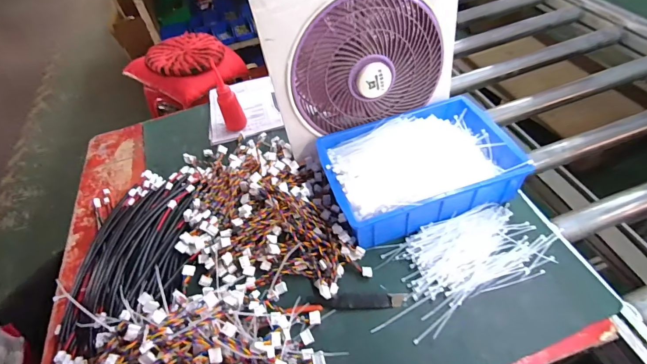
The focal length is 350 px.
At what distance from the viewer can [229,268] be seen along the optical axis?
563mm

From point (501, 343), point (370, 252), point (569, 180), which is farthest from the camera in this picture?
point (569, 180)

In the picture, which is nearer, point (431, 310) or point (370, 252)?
point (431, 310)

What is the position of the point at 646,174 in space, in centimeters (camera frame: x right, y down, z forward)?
(136.8, -3.3, 148.2)

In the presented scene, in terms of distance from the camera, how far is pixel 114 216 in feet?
2.18

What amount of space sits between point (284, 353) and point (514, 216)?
413 millimetres

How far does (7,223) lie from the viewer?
170.5 cm

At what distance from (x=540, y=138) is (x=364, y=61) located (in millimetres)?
1345

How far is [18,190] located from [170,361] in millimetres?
2012

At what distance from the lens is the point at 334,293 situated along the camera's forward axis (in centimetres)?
50.4

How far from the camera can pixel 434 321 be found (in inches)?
18.90

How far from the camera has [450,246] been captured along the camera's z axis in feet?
1.76

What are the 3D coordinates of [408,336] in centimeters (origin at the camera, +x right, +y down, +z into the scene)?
(11.4, 20.8, 47.3)

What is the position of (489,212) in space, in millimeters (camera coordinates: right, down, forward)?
(269, 49, 568)

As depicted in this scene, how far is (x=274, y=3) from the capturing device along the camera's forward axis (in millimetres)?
493

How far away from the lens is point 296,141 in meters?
0.65

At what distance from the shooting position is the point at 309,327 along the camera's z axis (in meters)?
0.49

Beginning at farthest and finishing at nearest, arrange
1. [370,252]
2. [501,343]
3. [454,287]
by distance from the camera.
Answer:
[370,252], [454,287], [501,343]

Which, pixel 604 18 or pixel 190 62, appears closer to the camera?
pixel 604 18

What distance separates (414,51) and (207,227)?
0.45 metres

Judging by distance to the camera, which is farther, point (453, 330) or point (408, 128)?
point (408, 128)

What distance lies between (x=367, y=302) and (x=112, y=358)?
326 mm

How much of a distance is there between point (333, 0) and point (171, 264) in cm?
46.8
